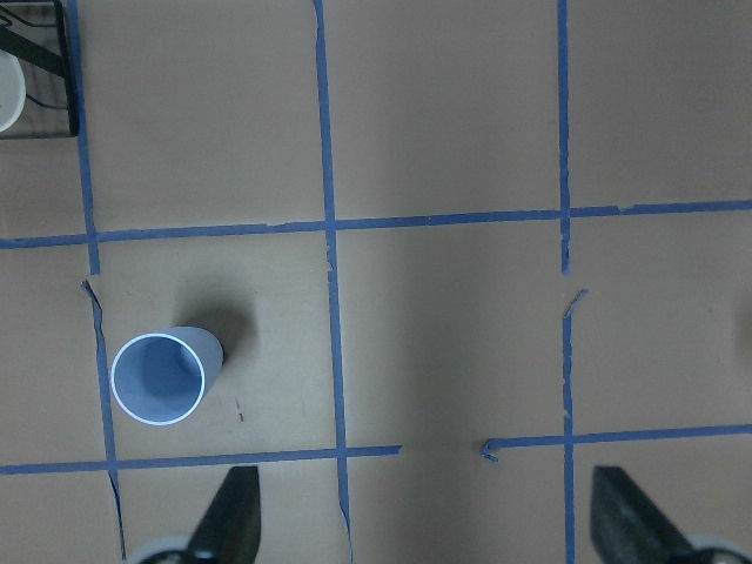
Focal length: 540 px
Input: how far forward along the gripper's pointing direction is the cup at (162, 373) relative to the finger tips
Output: 37.4 centimeters
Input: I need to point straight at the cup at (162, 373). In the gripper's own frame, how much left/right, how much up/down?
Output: Left by 22.7 centimeters, down by 7.1 centimeters
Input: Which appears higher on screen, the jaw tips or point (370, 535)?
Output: The jaw tips
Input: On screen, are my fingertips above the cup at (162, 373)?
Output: No
